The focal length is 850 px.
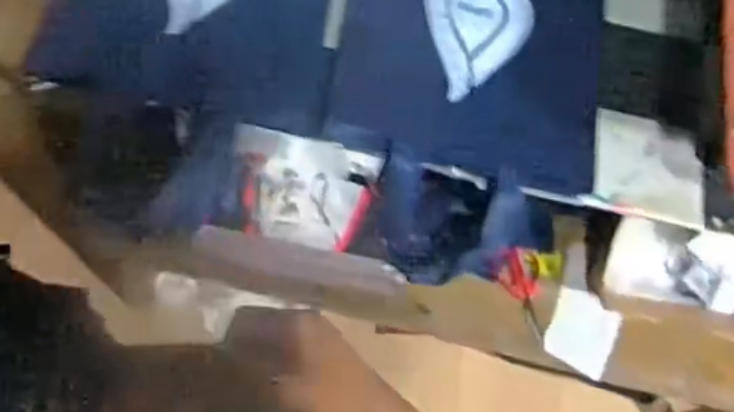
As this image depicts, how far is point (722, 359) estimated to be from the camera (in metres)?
1.470

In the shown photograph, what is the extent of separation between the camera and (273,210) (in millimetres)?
1347

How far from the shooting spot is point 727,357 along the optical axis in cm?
146.6

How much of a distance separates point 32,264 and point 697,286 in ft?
4.538

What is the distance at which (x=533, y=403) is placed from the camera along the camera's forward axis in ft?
5.601

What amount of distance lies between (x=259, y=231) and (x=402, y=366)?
0.515 m

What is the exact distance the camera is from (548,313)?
4.579 ft

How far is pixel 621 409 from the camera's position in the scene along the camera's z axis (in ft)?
5.670

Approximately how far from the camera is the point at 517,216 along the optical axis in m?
1.428

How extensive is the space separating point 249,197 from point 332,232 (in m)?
0.145

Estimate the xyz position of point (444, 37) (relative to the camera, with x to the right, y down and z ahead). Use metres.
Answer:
(0.089, -0.201, 1.013)

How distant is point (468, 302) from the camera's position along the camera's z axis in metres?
1.489

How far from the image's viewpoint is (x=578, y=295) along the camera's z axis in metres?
1.383

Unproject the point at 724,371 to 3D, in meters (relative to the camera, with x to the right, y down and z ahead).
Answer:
(0.591, 0.275, 1.476)

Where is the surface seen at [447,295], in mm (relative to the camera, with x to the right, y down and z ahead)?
(136, 155, 1499)
